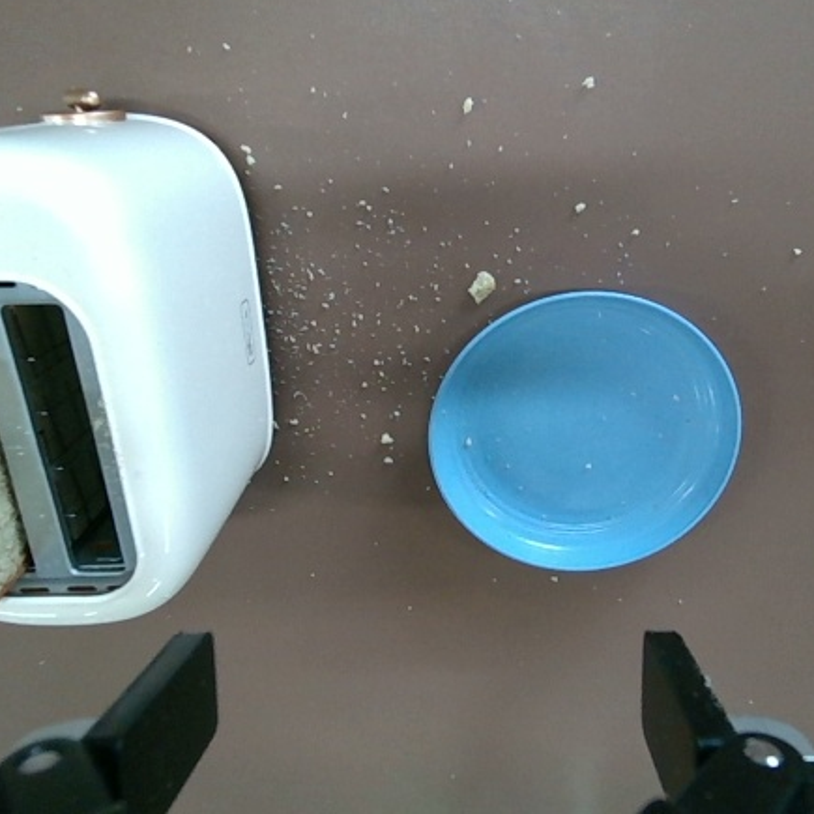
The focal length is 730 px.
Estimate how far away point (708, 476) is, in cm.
47.6
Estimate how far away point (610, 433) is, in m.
0.476
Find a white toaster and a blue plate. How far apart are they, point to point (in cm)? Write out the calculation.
White toaster: at (116, 272), depth ≈ 28.3 cm
Blue plate: at (584, 431), depth ≈ 47.5 cm
Gap across the image ≈ 22.5 cm
Depth gap = 47.5 − 28.3 = 19.2 cm
Total distance = √(gap across the image² + depth gap²) = √(22.5² + 19.2²) = 29.6 cm
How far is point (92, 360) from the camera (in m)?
0.291
